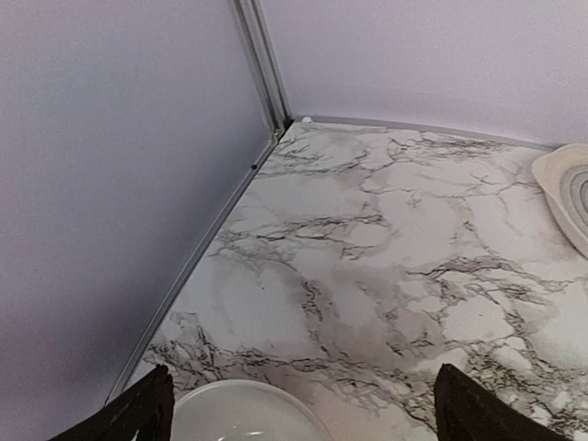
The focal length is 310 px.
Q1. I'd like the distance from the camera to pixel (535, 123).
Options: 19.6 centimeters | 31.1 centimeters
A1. 31.1 centimeters

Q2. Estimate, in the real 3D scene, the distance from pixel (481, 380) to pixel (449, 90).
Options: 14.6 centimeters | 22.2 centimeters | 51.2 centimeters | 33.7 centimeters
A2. 33.7 centimeters

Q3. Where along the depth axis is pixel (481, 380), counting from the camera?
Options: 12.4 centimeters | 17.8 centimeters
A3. 17.8 centimeters

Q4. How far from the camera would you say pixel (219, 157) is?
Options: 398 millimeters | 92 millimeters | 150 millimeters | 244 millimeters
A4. 398 millimeters

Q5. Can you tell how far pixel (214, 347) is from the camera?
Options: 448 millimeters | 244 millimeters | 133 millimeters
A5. 244 millimeters

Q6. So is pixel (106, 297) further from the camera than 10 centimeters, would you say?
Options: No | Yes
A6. Yes

